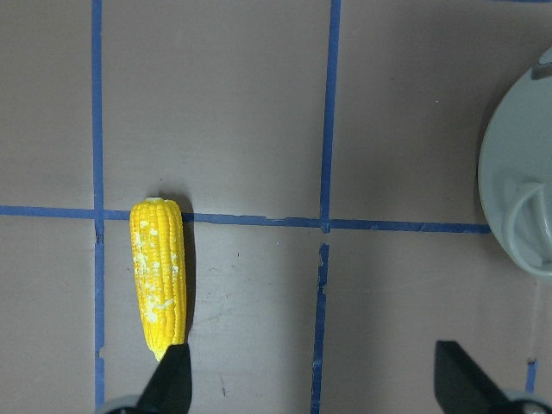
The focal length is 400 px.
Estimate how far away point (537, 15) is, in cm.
40.1
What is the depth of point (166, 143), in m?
0.42
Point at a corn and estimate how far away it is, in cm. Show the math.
Pixel: (156, 219)
Edge pixels: (134, 280), (185, 276)
Size in pixels = √((185 − 134)² + (280 − 276)²) = 51 px
Real size ≈ 4.8 cm
Distance = focal length × real size / size in pixels = 400 × 4.8 / 51 = 37.6 cm
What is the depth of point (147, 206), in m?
0.38
